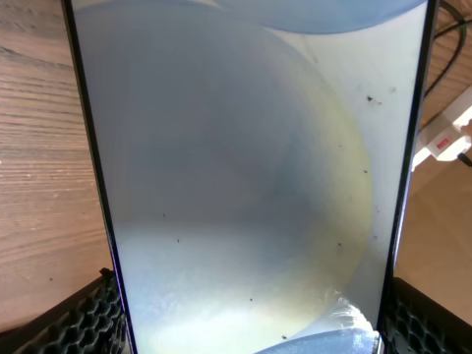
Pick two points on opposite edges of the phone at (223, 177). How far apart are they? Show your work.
Actual size ≈ 8.1 cm
Edges: (96, 177), (408, 177)
Size in pixels = 408 − 96 = 312 px
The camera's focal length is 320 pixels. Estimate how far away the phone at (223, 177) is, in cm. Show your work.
Depth = focal length × actual size ÷ size in pixels = 320 × 8.1 ÷ 312 = 8.3 cm
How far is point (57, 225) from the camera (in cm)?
25.5
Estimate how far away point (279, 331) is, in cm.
9.7
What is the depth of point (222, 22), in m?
0.070
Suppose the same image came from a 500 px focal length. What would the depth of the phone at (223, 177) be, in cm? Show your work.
Depth = focal length × actual size ÷ size in pixels = 500 × 8.1 ÷ 312 = 13.0 cm
